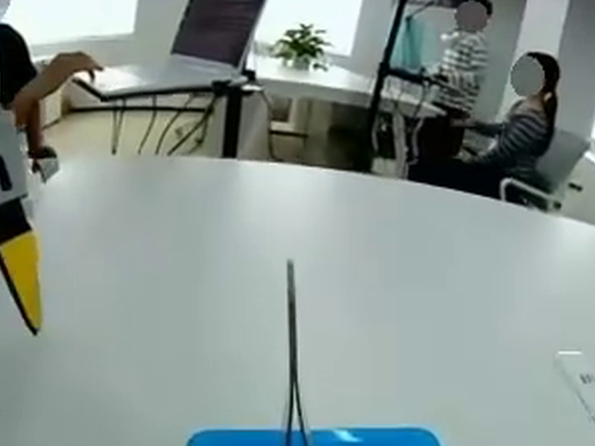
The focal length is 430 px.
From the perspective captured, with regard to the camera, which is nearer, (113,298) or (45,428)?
(45,428)

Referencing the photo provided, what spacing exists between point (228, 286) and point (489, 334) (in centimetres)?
24.6

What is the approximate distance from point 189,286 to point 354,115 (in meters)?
2.472

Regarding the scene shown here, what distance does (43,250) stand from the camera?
0.375 meters

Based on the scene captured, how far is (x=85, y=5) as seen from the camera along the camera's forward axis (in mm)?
3547

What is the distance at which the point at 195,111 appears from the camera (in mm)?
3793

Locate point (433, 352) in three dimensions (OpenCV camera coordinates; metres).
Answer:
(0.112, 0.102, 0.323)

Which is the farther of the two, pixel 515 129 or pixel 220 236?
pixel 515 129

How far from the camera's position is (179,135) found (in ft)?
10.945

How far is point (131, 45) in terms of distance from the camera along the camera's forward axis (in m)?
3.849

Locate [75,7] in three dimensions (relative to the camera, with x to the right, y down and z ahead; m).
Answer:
(-2.189, -2.361, 3.527)

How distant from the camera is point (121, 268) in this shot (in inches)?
14.33

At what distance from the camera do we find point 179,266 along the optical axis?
381mm

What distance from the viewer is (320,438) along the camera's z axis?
6.94 inches

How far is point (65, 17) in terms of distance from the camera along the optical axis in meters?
3.539

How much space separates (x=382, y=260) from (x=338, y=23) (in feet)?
13.227

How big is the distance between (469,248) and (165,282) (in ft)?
1.271

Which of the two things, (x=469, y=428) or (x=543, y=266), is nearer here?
(x=469, y=428)

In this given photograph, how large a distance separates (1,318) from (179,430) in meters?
0.188

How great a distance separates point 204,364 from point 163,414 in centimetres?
5.1

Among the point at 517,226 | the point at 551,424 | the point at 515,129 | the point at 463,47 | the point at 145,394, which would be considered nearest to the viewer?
the point at 145,394

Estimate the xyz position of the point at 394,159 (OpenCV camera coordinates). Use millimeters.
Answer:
(537, -370, 2335)

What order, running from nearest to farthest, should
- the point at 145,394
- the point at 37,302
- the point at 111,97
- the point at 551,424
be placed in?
the point at 37,302
the point at 145,394
the point at 551,424
the point at 111,97
